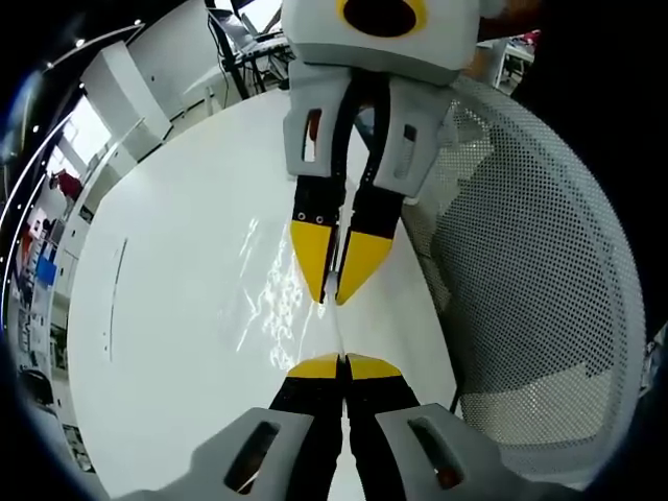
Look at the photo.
[request] Depth of the spot at pixel column 267, row 151 from the viewer?
(A) 791 millimetres (B) 538 millimetres (C) 250 millimetres (D) 367 millimetres
[reply] D
[request] distance from camera to the spot at pixel column 278, row 156?
(A) 352 millimetres (B) 215 millimetres
[reply] A
[request] Of the spot at pixel column 388, row 291 and the spot at pixel column 279, row 238, which sits deeper in the scene?
(A) the spot at pixel column 388, row 291 (B) the spot at pixel column 279, row 238
[reply] B
